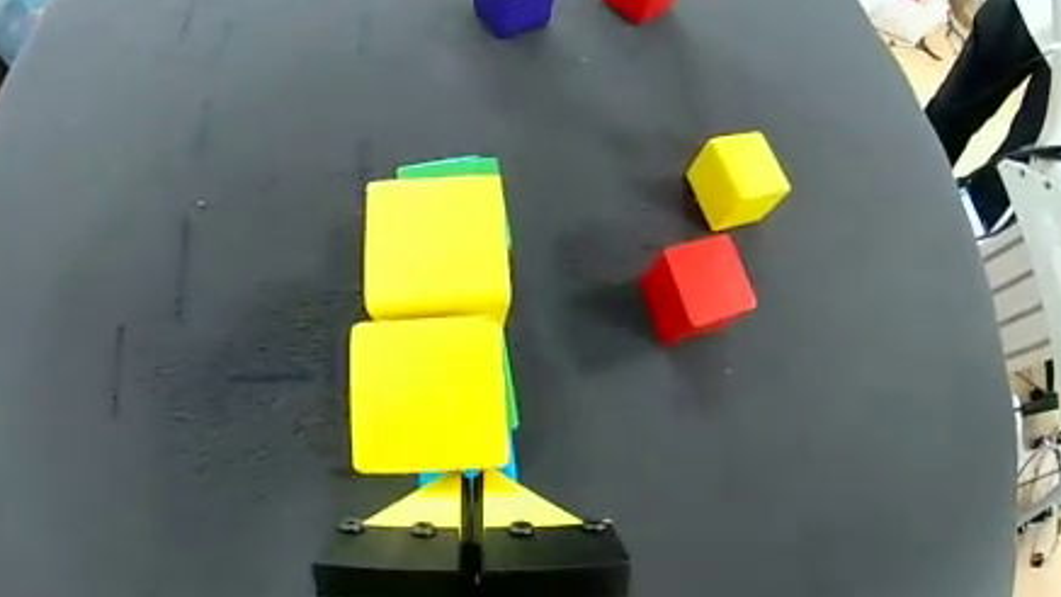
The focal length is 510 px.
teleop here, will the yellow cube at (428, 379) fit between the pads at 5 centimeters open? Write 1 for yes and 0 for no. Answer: 1
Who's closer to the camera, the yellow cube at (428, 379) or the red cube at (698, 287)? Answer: The nearer one is the yellow cube.
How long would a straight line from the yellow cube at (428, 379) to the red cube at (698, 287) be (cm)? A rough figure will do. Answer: They're about 11 centimeters apart.
